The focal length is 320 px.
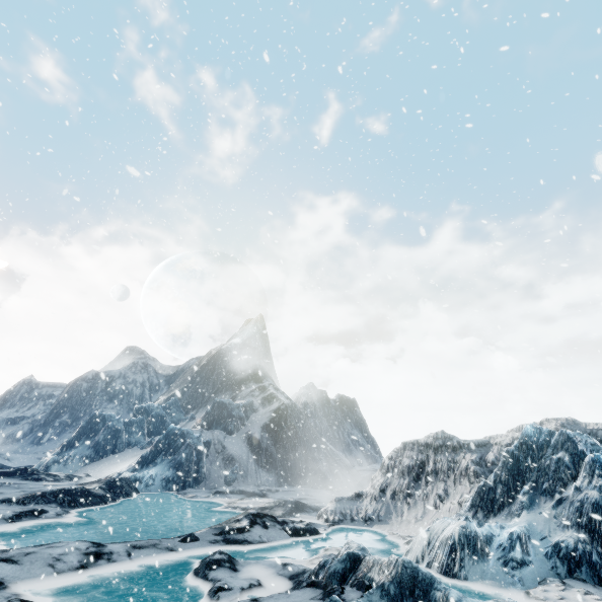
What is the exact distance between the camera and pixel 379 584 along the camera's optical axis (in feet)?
21.7

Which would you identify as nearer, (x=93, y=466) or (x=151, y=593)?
(x=151, y=593)

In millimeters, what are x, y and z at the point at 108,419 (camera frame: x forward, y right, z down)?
(42481, -25738, 16301)

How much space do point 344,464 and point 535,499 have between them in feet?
123

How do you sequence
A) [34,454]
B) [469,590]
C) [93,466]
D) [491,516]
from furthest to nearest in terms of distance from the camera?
[34,454]
[93,466]
[491,516]
[469,590]

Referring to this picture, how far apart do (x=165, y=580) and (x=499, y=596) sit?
9.33 meters

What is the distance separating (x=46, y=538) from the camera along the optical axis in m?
12.4

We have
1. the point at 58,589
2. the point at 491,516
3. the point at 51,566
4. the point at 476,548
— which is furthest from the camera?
the point at 491,516

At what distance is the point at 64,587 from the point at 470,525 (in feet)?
39.7

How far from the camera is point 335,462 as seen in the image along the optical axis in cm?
4232

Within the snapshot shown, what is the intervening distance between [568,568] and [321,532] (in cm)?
957

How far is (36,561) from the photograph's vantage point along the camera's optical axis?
8.35 meters

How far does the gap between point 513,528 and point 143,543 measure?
12.8 meters

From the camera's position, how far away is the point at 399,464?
20.6 m

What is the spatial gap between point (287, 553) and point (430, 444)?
40.1 feet

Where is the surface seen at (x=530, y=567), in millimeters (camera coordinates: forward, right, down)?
(9798, 7079, 8342)

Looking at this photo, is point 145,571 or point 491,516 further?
point 491,516

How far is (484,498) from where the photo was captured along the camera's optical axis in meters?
14.0

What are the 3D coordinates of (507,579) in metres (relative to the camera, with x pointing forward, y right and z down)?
(9.37, 6.10, 8.36)

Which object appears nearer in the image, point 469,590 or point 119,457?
point 469,590

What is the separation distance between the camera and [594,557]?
983 centimetres

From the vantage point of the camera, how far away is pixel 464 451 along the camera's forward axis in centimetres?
1938

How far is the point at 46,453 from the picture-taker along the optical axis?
54.4m
